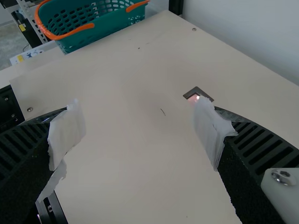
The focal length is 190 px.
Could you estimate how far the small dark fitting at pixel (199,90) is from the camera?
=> ~47.9 cm.
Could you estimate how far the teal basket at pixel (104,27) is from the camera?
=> ~61.8 cm.
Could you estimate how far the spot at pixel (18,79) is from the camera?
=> ~54.9 cm.
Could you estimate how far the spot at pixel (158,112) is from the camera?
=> ~44.9 cm.
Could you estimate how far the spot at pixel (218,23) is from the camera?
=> ~61.1 cm.
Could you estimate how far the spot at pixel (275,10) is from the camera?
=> ~45.8 cm.
